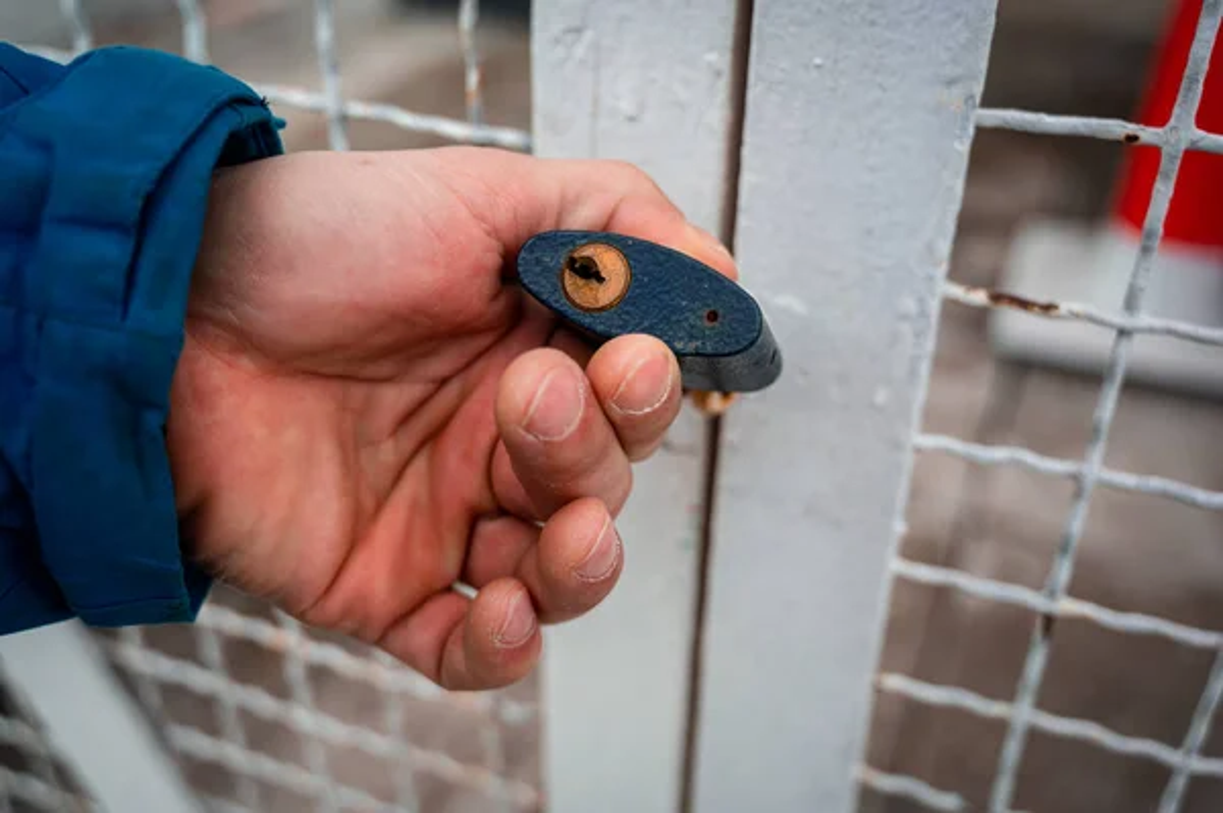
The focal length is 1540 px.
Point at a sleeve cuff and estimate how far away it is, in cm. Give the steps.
Pixel: (119, 312)
Edge pixels: (98, 622), (135, 51)
Size in the image = sqrt((135 - 98)^2 + (622 - 51)^2) = 572 px
Real size ≈ 13.1 cm
Depth = focal length * real size / size in the image = 1540 * 13.1 / 572 = 35.3 cm
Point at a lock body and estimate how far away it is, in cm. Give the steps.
Pixel: (653, 304)
Edge pixels: (522, 247), (779, 361)
Size in the image = sqrt((779 - 522)^2 + (361 - 247)^2) = 281 px
Real size ≈ 6.4 cm
Depth = focal length * real size / size in the image = 1540 * 6.4 / 281 = 35.1 cm
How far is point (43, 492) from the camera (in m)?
0.361
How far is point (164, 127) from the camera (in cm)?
35.3
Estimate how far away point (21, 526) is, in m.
0.375
